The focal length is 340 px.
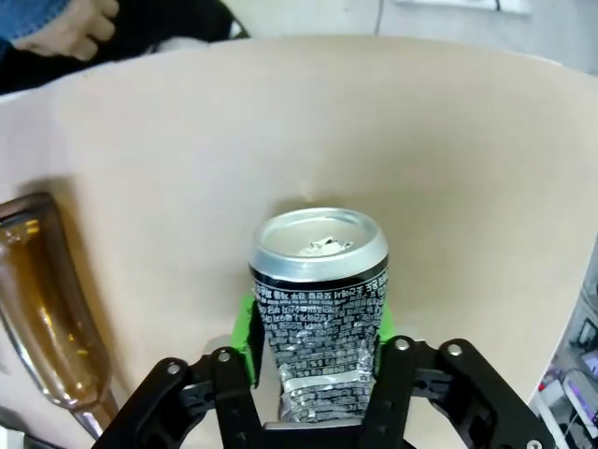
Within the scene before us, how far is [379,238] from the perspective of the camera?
10.9 centimetres

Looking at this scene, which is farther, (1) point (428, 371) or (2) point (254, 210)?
(2) point (254, 210)

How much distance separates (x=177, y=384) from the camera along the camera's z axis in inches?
3.71

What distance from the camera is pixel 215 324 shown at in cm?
16.1

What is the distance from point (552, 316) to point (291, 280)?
156mm

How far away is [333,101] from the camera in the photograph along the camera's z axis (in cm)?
11.8

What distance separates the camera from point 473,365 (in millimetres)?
92

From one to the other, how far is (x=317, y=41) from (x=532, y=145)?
98mm

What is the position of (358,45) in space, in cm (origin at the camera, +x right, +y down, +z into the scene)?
(2.3, -6.8, 10.9)

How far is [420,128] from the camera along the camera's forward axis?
0.392 ft

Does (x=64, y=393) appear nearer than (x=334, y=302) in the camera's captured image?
No

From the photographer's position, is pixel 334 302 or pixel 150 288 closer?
pixel 334 302

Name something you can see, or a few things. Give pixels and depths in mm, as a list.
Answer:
- dark can [320, 282]: 103 mm

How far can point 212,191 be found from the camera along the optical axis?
0.441 feet

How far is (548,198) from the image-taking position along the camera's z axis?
12.5cm

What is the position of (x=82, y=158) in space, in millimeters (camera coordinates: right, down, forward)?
(-96, -35, 133)

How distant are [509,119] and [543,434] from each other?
0.115m
